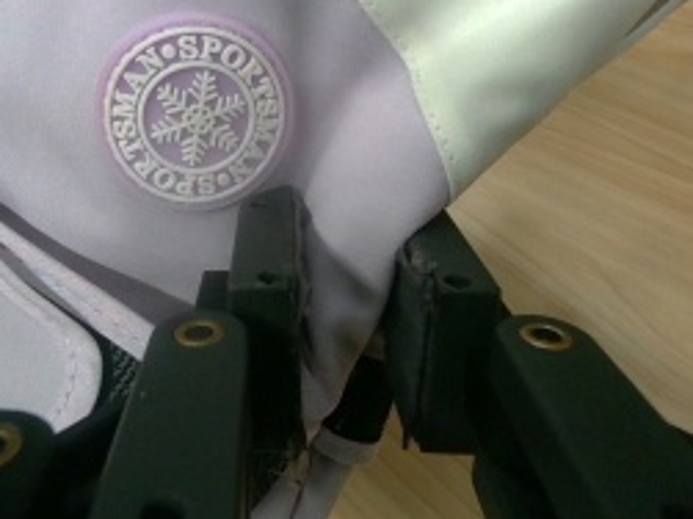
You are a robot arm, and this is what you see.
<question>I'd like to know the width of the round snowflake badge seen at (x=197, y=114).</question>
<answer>2.5 cm</answer>
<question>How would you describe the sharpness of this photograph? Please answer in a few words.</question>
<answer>Slightly soft and low in resolution.</answer>
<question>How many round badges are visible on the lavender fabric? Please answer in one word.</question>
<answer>One</answer>
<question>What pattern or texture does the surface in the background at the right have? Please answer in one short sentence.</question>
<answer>It has a light brown wood-grain pattern.</answer>
